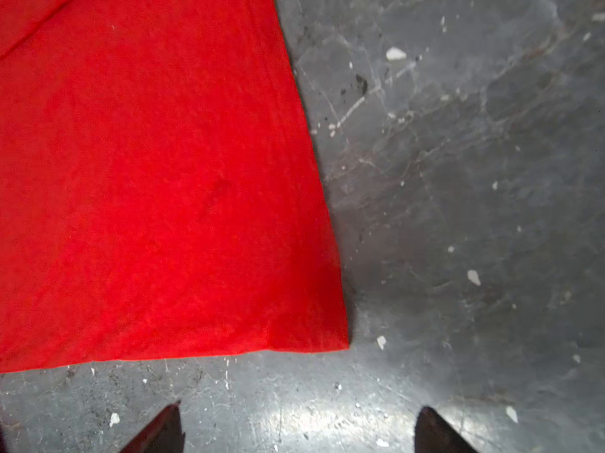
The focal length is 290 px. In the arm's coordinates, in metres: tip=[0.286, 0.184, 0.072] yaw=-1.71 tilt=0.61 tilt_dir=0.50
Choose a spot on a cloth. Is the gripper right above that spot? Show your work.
Cloth: pixel (120, 227)
Where the gripper would land: (344, 358)
Offset right in the image ~ -0.163 m
Offset up in the image ~ 0.071 m
Image right, in the arm's axes = (cos(yaw), sin(yaw)) = (cos(-1.71), sin(-1.71)) = (-0.139, -0.990)
Image up, in the arm's axes = (-sin(yaw), cos(yaw)) = (0.990, -0.139)
Move = offset right * image right + offset up * image up = -0.163 * (-0.139, -0.990) + 0.071 * (0.990, -0.139) = (0.093, 0.152) m
Goal = tip + move = (0.286, 0.184) + (0.093, 0.152) = (0.379, 0.336) m
Distance to move = sqrt(0.093**2 + 0.152**2) = 0.178 m
Lined up (within 0.02 m)? 0.178 >= 0.02, so no
